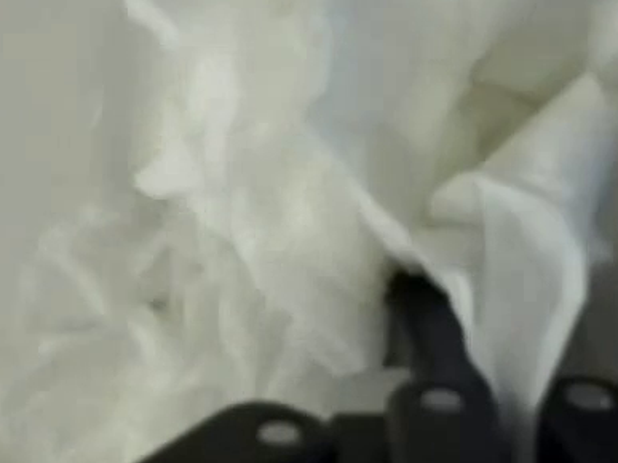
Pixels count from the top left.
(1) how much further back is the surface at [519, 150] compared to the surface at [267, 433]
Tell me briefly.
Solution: The surface at [519, 150] is farther by 2.3 cm.
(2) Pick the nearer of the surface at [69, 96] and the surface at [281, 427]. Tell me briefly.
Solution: The nearer one is the surface at [281, 427].
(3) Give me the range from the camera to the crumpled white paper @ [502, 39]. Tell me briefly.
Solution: Depth: 14.8 cm.
